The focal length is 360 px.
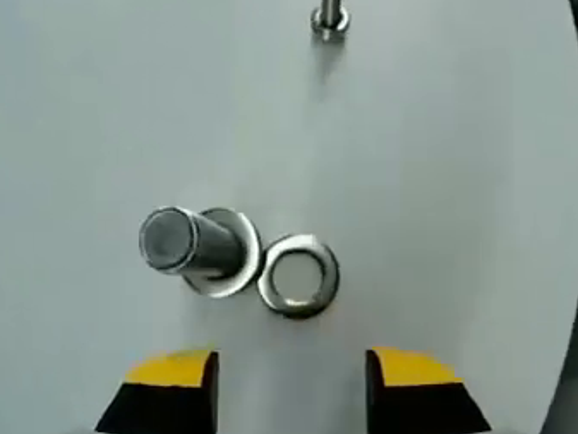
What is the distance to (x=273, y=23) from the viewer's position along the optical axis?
0.18m

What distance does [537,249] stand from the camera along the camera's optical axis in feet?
0.49

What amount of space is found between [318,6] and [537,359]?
224mm

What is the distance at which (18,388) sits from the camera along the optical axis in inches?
6.06

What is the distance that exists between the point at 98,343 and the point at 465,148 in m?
0.21

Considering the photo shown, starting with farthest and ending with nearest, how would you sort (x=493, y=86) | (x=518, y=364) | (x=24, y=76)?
(x=24, y=76), (x=493, y=86), (x=518, y=364)

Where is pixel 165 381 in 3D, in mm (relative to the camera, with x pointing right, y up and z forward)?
(-32, -44, 85)

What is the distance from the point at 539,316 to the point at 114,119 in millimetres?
246

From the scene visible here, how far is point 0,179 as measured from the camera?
177mm

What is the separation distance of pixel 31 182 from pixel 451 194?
0.23 meters

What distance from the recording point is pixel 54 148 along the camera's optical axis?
0.18m

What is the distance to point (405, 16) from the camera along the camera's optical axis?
17.6 cm

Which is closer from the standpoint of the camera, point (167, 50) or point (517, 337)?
point (517, 337)

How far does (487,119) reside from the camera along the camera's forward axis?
163mm

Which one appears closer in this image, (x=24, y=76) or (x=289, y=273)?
(x=289, y=273)

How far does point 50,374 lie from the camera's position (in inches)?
6.09

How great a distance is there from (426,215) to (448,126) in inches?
1.86

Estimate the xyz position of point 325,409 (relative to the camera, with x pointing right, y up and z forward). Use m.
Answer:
(0.016, -0.086, 0.146)

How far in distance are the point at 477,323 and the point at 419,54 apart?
14.0cm

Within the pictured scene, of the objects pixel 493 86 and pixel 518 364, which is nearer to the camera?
pixel 518 364

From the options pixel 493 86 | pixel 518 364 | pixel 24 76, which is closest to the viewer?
pixel 518 364

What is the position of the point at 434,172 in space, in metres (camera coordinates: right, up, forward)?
(0.069, 0.020, 0.161)

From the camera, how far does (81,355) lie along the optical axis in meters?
0.16
